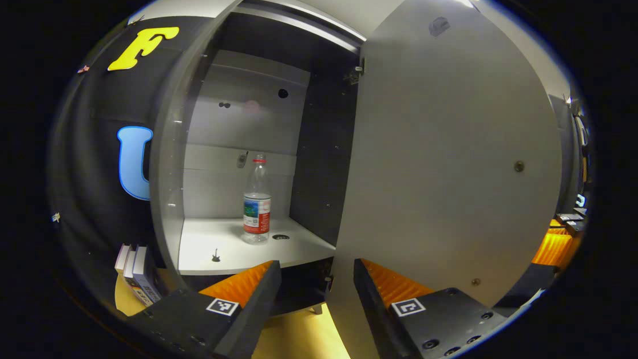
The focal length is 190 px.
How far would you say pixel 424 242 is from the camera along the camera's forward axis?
0.783 feet

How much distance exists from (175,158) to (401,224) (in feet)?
1.441

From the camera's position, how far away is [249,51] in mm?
434

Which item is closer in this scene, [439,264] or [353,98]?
[439,264]

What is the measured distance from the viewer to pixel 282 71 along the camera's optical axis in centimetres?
54.7

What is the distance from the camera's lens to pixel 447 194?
0.219 metres

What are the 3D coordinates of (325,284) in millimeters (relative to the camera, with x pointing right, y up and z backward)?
(18, -325, -425)

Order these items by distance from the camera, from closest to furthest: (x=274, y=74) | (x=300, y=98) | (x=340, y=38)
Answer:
(x=340, y=38) < (x=274, y=74) < (x=300, y=98)

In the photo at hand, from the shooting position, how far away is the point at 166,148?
0.626 ft

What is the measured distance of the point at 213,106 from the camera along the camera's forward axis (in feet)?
1.422

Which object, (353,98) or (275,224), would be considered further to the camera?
(275,224)

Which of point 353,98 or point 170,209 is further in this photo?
point 353,98

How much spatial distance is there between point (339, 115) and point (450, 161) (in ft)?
1.024

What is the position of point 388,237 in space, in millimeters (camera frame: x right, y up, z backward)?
(125, -120, -298)

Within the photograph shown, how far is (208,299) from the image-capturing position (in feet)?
0.223

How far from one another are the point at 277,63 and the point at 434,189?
0.656 metres

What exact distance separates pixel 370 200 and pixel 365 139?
14.0cm

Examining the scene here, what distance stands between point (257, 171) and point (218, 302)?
1.164 ft

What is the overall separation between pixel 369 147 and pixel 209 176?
438 millimetres

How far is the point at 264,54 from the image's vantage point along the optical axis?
46.2cm

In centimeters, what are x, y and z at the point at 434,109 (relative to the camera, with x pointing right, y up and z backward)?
(18.7, 12.7, -23.4)

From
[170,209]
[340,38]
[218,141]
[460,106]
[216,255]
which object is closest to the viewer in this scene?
[460,106]

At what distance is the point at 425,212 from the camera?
0.808 ft
